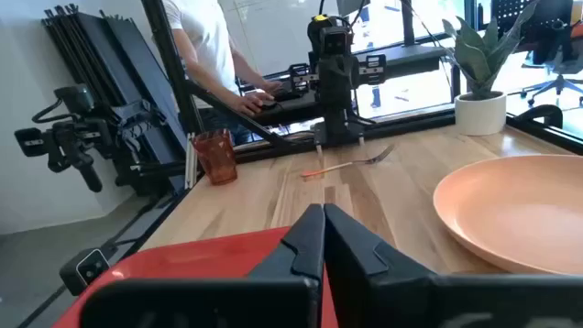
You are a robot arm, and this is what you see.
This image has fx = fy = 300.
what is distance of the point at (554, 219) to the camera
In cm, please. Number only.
34.4
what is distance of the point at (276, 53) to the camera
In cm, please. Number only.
333.7
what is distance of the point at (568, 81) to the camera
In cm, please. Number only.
311.5
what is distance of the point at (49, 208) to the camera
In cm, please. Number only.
305.5
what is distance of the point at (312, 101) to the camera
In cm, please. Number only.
107.4
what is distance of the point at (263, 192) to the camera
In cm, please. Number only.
60.5
